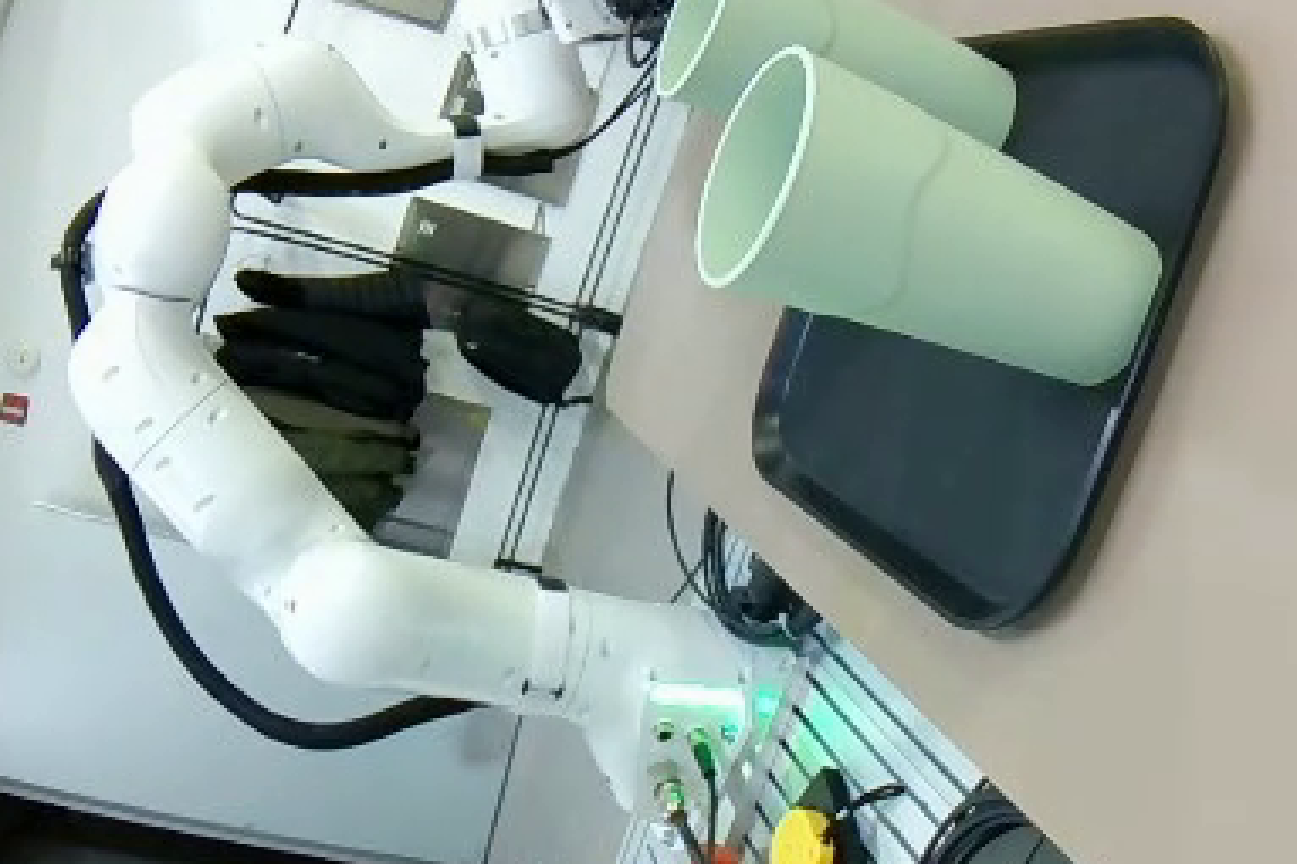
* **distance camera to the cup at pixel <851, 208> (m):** 0.37
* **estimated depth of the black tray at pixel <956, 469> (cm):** 55
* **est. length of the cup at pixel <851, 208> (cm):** 17
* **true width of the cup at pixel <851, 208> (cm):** 7
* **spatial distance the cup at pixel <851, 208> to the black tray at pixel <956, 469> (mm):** 194
